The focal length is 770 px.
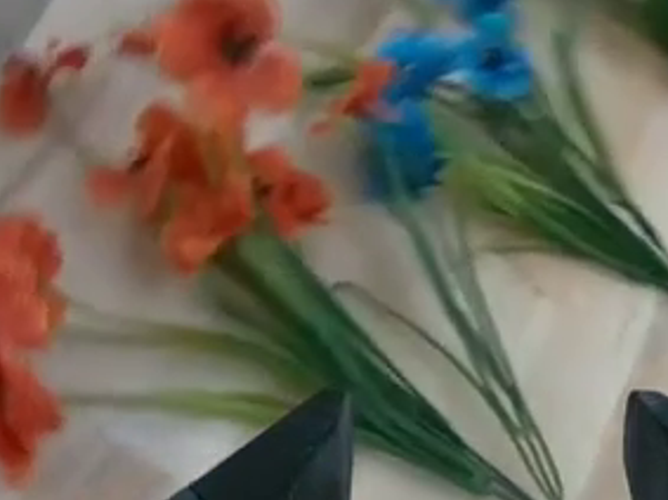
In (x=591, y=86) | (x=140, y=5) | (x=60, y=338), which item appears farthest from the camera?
(x=591, y=86)

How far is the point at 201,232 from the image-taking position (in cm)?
23.2

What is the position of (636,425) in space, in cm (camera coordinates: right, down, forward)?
(4.0, 2.3, 9.6)

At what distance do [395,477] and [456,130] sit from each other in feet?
0.45

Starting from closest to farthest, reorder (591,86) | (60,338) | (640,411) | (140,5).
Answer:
(640,411)
(60,338)
(140,5)
(591,86)

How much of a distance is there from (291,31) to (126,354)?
13.7cm

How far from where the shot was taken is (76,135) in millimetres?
259

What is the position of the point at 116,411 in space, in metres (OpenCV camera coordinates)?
(-0.066, 0.050, 0.241)

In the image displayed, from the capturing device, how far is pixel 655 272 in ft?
1.12

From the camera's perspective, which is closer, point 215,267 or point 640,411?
point 640,411

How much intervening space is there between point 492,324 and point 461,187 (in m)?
0.06

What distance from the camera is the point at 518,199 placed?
31.0 cm

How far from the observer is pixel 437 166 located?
0.969 ft

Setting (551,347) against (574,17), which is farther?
(574,17)

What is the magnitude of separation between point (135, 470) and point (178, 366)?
1.35 inches

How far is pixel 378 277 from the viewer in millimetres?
288

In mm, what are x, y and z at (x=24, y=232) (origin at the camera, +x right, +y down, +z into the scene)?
(-87, -5, 229)

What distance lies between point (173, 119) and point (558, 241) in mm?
174

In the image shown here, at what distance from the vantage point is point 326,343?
0.26 m

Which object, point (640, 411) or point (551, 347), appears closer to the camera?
point (640, 411)

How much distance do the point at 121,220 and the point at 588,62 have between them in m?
0.23

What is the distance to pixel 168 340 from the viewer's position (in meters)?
0.25

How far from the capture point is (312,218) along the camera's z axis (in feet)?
0.88
